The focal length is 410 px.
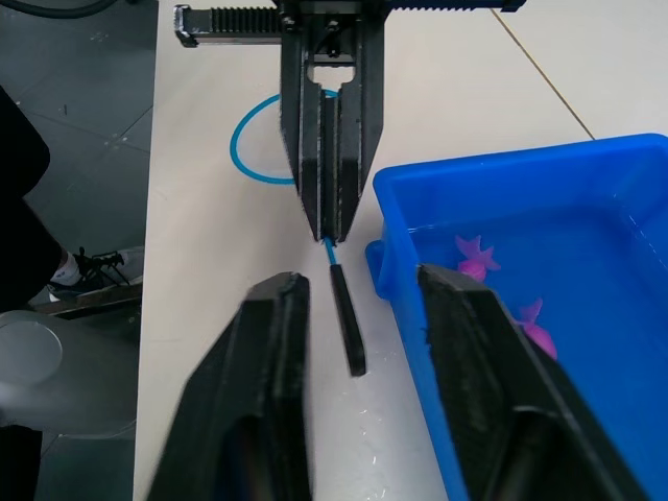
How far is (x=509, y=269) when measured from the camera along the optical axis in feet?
0.880

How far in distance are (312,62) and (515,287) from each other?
197mm

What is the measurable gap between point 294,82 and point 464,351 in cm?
10.0

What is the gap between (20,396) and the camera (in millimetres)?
322

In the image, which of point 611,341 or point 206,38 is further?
point 611,341

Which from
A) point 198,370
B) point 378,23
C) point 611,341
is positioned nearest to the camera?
point 198,370

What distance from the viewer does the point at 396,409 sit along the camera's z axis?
0.239 metres

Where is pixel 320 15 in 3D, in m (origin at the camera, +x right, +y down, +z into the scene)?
(-0.004, -0.074, 0.129)

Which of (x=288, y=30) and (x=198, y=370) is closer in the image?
(x=198, y=370)

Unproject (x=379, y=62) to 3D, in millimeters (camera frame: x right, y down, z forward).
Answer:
(15, -60, 132)

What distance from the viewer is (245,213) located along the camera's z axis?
0.313 metres

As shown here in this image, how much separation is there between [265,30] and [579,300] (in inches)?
9.58

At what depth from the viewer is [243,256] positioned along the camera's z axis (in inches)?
11.54

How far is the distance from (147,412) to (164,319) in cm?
5.8

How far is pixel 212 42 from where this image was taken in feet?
0.492

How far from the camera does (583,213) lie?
11.38 inches

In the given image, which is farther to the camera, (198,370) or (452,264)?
(452,264)

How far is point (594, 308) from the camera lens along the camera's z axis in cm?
25.7

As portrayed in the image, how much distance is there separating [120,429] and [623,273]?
0.486m

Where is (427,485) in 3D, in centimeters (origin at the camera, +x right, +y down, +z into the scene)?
(5.1, 12.9, 21.9)

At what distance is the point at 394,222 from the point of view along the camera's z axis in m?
0.204

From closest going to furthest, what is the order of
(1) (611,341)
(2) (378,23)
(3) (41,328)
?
(2) (378,23) → (1) (611,341) → (3) (41,328)

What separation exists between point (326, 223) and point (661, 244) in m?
0.252
